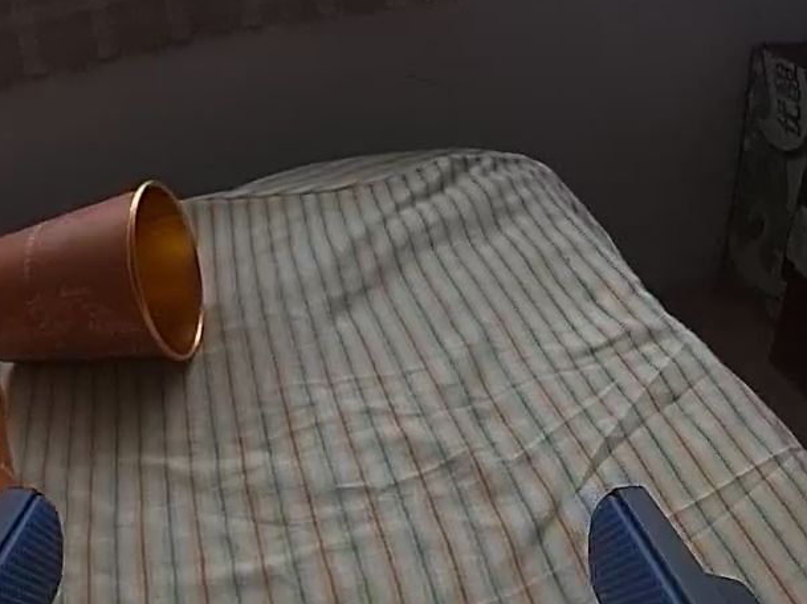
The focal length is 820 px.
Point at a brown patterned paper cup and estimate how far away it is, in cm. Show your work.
Position in the image: (102, 280)
Edges: (84, 208), (84, 359)
Apparent span = 359 - 208 = 151 px
Physical span ≈ 5.7 cm
Depth = focal length × physical span / apparent span = 820 × 5.7 / 151 = 31.0 cm
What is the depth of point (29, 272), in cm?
29.7
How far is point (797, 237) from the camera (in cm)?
56.2
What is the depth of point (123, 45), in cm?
48.7
